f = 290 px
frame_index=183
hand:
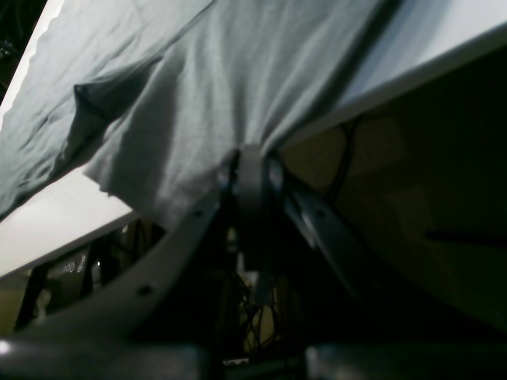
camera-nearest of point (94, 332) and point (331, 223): Point (94, 332)
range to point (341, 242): 7.1 cm
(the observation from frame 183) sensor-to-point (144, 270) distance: 6.4 cm
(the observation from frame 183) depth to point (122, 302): 5.5 cm
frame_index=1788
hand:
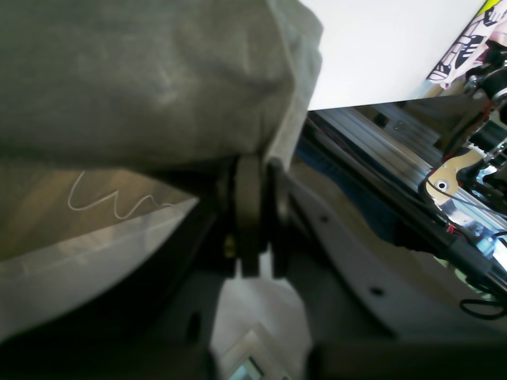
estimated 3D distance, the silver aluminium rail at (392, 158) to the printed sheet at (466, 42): 30.8 cm
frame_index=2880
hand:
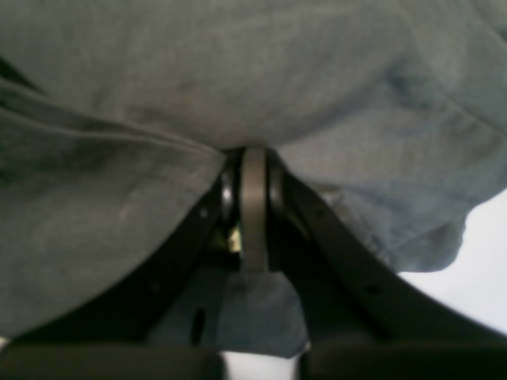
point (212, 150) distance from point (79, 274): 7.3 cm
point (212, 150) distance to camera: 11.2 cm
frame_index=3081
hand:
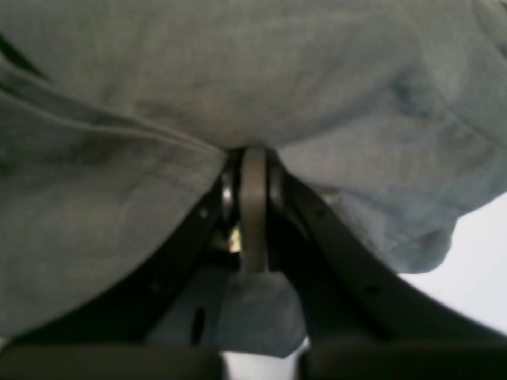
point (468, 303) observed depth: 24.7 cm
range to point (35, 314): 11.4 cm
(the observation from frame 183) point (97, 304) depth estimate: 5.5 cm
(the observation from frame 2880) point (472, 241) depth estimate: 19.3 cm
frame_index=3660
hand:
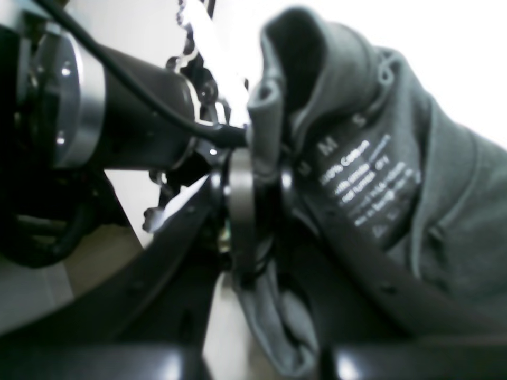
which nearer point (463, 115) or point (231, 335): Point (463, 115)
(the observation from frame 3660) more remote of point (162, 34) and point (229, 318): Point (162, 34)
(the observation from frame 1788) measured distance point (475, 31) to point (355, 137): 35.0 cm
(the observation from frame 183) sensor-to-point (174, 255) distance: 6.8 cm
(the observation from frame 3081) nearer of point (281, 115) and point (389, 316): Point (389, 316)
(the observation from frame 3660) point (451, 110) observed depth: 19.3 cm
